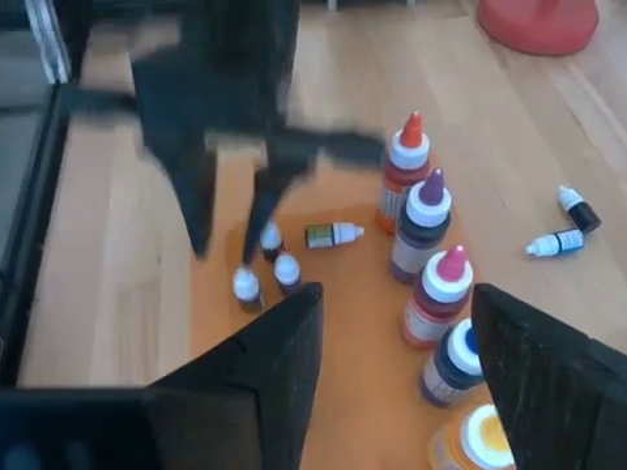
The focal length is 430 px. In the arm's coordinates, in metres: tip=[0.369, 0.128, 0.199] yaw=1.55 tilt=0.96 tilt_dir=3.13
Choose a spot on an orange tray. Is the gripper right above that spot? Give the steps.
Orange tray: at (374, 423)
Going straight down, the gripper lands at: (384, 439)
Offset right in the picture ≈ -0.007 m
Offset up in the picture ≈ 0.010 m
Picture right, in the arm's axes = (cos(yaw), sin(yaw)) = (cos(1.55), sin(1.55)) = (0.021, 1.000)
Picture up, in the arm's axes = (-sin(yaw), cos(yaw)) = (-1.000, 0.021)
Move = offset right × picture right + offset up × picture up = -0.007 × (0.021, 1.000) + 0.010 × (-1.000, 0.021) = (-0.010, -0.007) m
Goal = tip + move = (0.369, 0.128) + (-0.010, -0.007) = (0.359, 0.121) m
Length of the move = √((-0.010)² + (-0.007)²) = 0.012 m
Lined up (within 0.02 m)? 0.012 < 0.02, so yes
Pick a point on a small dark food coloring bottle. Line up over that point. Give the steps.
Small dark food coloring bottle: at (247, 282)
Going straight down, the gripper lands at: (384, 439)
Offset right in the picture ≈ -0.095 m
Offset up in the picture ≈ 0.094 m
Picture right, in the arm's axes = (cos(yaw), sin(yaw)) = (cos(1.55), sin(1.55)) = (0.021, 1.000)
Picture up, in the arm's axes = (-sin(yaw), cos(yaw)) = (-1.000, 0.021)
Move = offset right × picture right + offset up × picture up = -0.095 × (0.021, 1.000) + 0.094 × (-1.000, 0.021) = (-0.096, -0.093) m
Goal = tip + move = (0.369, 0.128) + (-0.096, -0.093) = (0.273, 0.035) m
Length of the move = √((-0.096)² + (-0.093)²) = 0.134 m
Lined up to begin with (within 0.02 m)? 0.134 ≥ 0.02, so no
